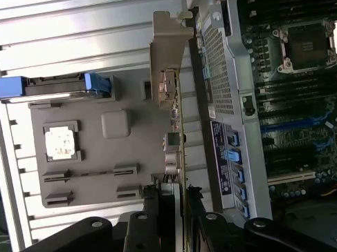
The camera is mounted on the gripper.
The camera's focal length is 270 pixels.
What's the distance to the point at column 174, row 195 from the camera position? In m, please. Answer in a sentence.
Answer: From the lens, the point at column 174, row 195 is about 0.141 m away.
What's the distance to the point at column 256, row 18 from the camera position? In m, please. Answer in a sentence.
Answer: From the lens, the point at column 256, row 18 is about 0.411 m away.
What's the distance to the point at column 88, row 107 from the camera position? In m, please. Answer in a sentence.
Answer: From the lens, the point at column 88, row 107 is about 0.425 m away.
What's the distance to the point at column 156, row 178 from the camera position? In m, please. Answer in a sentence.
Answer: From the lens, the point at column 156, row 178 is about 0.432 m away.
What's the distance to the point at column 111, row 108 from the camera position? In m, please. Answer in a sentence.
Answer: From the lens, the point at column 111, row 108 is about 0.427 m away.
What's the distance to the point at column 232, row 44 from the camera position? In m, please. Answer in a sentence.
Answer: From the lens, the point at column 232, row 44 is about 0.281 m away.
